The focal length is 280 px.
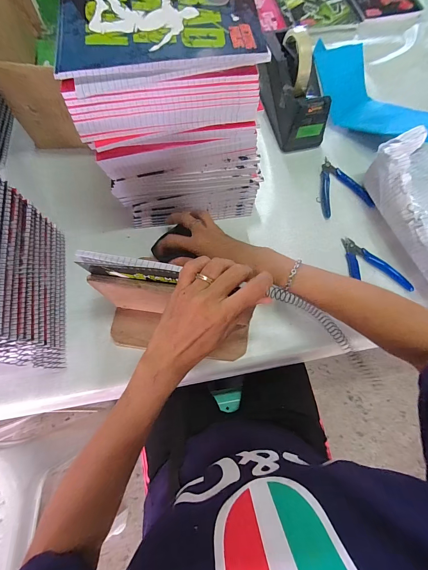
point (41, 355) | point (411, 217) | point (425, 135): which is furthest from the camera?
point (425, 135)

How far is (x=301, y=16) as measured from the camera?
2.062 ft

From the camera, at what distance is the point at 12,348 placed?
31.2cm

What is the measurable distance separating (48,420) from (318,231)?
1146 mm

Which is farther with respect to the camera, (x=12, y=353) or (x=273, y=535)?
(x=12, y=353)

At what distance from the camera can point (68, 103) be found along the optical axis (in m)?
0.28

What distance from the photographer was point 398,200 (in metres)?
0.41

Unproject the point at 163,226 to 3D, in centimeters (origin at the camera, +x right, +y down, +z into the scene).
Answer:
(-8.3, -9.7, 46.6)

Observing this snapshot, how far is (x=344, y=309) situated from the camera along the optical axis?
1.087 ft

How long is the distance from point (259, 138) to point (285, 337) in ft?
1.29

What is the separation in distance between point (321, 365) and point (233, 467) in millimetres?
926

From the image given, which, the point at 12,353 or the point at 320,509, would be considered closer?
the point at 320,509

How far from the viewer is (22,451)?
58.6 cm

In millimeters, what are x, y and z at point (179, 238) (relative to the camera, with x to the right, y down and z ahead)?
(-50, -66, 402)

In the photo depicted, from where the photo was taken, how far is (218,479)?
0.32m

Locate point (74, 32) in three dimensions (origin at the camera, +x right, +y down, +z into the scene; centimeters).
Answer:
(-13.7, -24.9, 27.7)

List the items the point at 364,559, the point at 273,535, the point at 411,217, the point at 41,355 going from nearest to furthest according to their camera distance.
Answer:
the point at 364,559 → the point at 273,535 → the point at 41,355 → the point at 411,217

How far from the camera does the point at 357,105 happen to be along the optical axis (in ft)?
1.74

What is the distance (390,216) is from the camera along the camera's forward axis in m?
0.43

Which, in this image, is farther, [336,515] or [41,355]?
[41,355]

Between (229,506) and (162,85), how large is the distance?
415 mm

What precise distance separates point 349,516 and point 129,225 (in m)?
0.45

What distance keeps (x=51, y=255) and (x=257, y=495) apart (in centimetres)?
40.4
